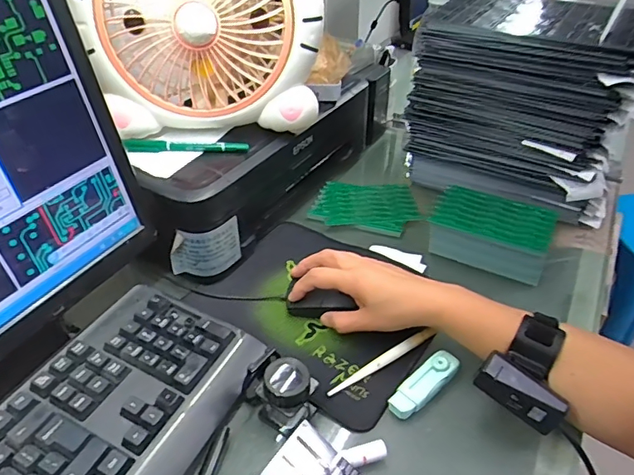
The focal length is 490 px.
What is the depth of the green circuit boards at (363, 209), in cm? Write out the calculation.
Endpoints: (309, 209), (420, 218)
Physical size ≈ 15.1 cm
Size in the image = √((420 - 309)² + (218 - 209)²) = 111 px
Depth = focal length · physical size / size in the image = 490 · 15.1 / 111 = 66.7 cm
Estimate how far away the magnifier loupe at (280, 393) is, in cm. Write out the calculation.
Endpoints: (257, 360), (307, 418)
Physical size ≈ 6.6 cm
Size in the image = √((307 - 257)² + (418 - 360)²) = 77 px
Depth = focal length · physical size / size in the image = 490 · 6.6 / 77 = 42.0 cm
